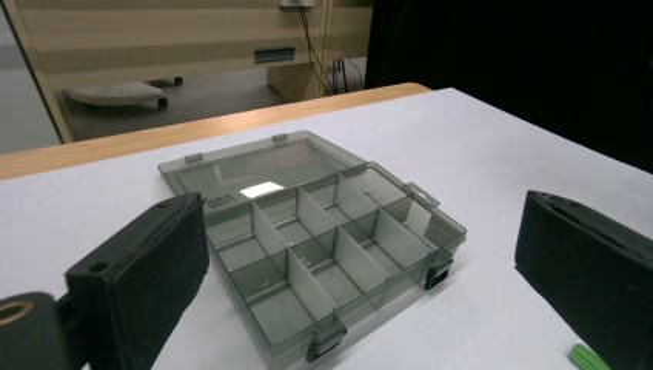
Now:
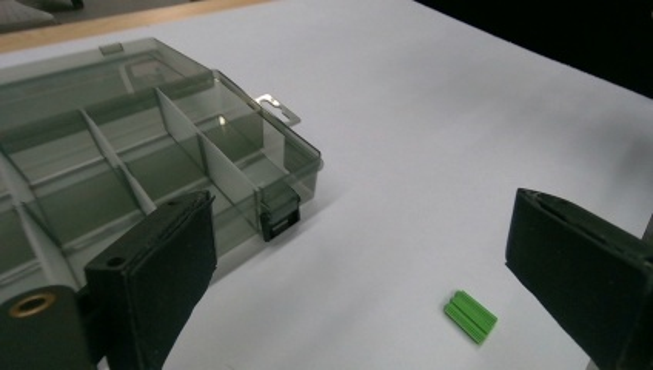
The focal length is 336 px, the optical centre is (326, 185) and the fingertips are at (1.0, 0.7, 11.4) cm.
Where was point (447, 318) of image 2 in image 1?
[573, 363]
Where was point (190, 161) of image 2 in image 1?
[356, 226]
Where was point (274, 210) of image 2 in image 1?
[439, 267]
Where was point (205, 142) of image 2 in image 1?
[382, 215]
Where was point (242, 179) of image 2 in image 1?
[416, 243]
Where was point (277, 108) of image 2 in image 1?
[420, 192]
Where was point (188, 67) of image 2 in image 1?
[341, 155]
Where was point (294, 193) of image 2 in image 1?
[451, 257]
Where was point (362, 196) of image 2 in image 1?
[487, 264]
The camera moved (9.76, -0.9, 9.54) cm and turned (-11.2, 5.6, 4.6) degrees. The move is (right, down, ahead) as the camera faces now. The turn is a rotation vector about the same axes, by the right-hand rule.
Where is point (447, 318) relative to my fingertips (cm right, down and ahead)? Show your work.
Match in image 1: (573, 363)
Lens distortion: small
With the camera's turn undone = (573, 363) rotated by (11.2, -5.6, -4.6) degrees = (520, 262)
Parallax in x = 520 - 447 = 73 px
Pixels from centre = 520 - 326 = 194 px
Depth = (focal length · move right - pixels from centre · move ahead) / parallax = (336 · 9.76 - 194 · 9.54) / 73 = (3279.36 - 1850.76) / 73 = 1428.6 / 73 = 19.6 cm
Right of the camera = (x - centre x) · depth / focal length = (447 - 326) · 19.6 / 336 = 7.1 cm
Down from the camera = (y - centre y) · depth / focal length = (318 - 185) · 19.6 / 336 = 7.8 cm
Offset = (right, down, depth) - fingertips = (7.1, 7.8, 19.6) - (1.0, 0.7, 11.4) = (6.1, 7.1, 8.2) cm
If I closed now, would that point be between the fingertips? no
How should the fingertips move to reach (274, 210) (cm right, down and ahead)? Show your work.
Match in image 1: (439, 267)
Lens distortion: small
With the camera's turn undone = (439, 267) rotated by (11.2, -5.6, -4.6) degrees = (404, 191)
Parallax in x = 404 - 274 = 130 px
Pixels from centre = 404 - 326 = 78 px
Depth = (focal length · move right - pixels from centre · move ahead) / parallax = (336 · 9.76 - 78 · 9.54) / 130 = (3279.36 - 744.12) / 130 = 2535.24 / 130 = 19.5 cm
Right of the camera = (x - centre x) · depth / focal length = (274 - 326) · 19.5 / 336 = -3.0 cm
Down from the camera = (y - centre y) · depth / focal length = (210 - 185) · 19.5 / 336 = 1.5 cm
Offset = (right, down, depth) - fingertips = (-3.0, 1.5, 19.5) - (1.0, 0.7, 11.4) = (-4.0, 0.8, 8.1) cm
If I closed now, would that point be between the fingertips? no
